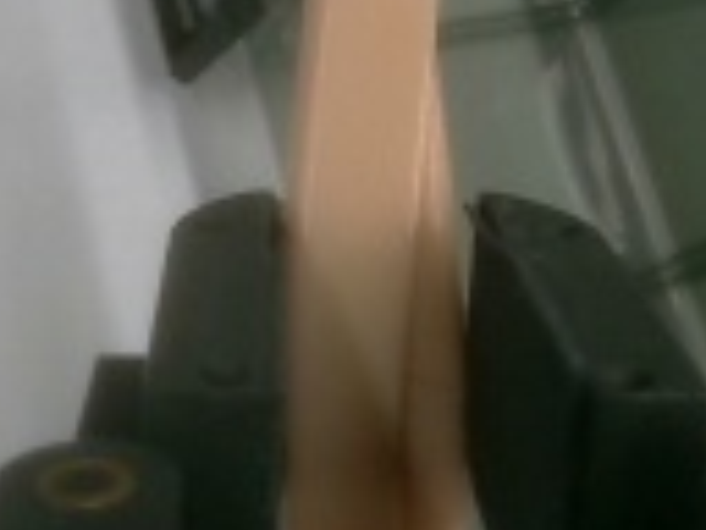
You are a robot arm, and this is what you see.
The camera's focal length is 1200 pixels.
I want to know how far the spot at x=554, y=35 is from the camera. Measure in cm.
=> It's about 21.0 cm away.
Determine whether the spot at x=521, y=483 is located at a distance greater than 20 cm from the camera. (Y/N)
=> N
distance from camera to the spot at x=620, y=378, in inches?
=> It's about 2.8 in away.
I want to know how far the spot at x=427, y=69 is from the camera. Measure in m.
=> It's roughly 0.088 m from the lens.
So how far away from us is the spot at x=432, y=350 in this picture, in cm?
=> Maybe 8.8 cm.
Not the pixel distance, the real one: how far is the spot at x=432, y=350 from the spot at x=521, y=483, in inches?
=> Roughly 0.5 in.
